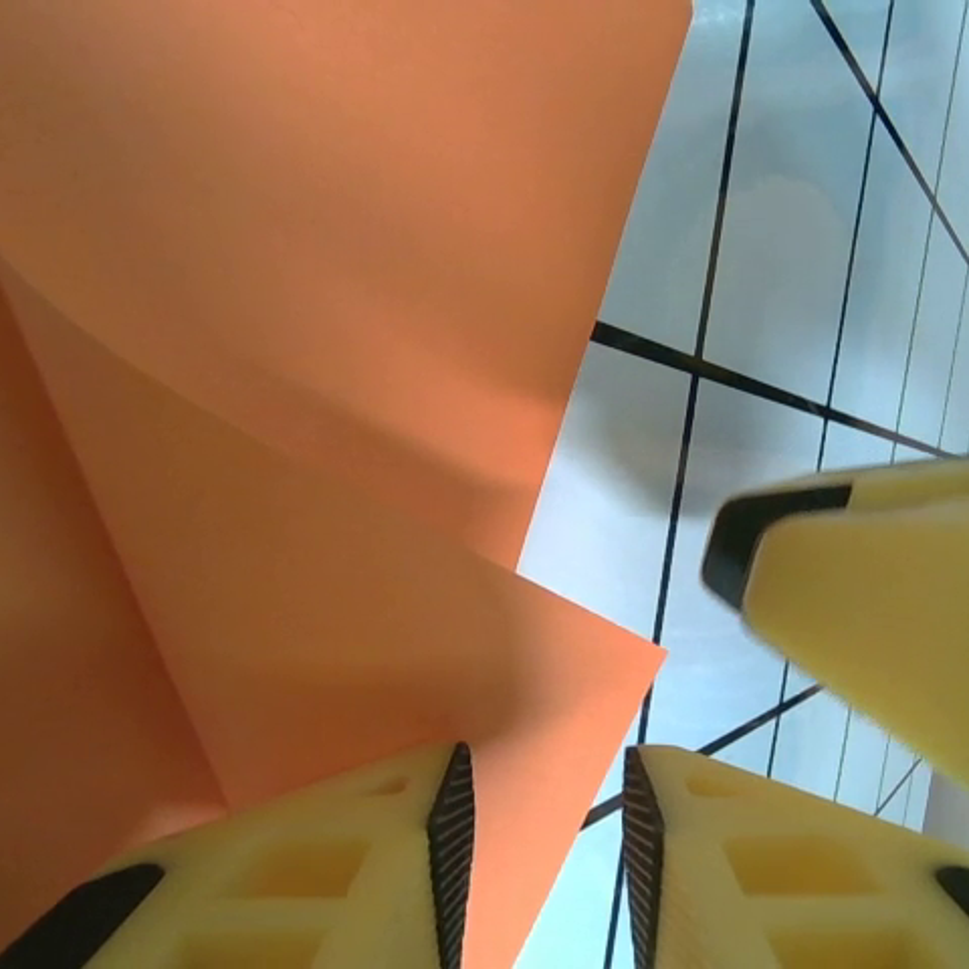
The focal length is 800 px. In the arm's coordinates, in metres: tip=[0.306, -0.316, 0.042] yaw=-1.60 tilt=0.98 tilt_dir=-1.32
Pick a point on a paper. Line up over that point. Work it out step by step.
Paper: at (301, 303)
Where the gripper would land: (422, 729)
Error right in the image ≈ -0.006 m
Error up in the image ≈ 0.055 m
Image right, in the arm's axes = (cos(yaw), sin(yaw)) = (cos(-1.60), sin(-1.60)) = (-0.029, -1.000)
Image up, in the arm's axes = (-sin(yaw), cos(yaw)) = (1.000, -0.029)
Move = error right · image right + error up · image up = -0.006 · (-0.029, -1.000) + 0.055 · (1.000, -0.029) = (0.055, 0.004) m
New position = tip + move = (0.306, -0.316) + (0.055, 0.004) = (0.361, -0.312) m
Length of the move = √(0.055² + 0.004²) = 0.055 m
Already lined up (within 0.02 m)? 0.055 ≥ 0.02, so no
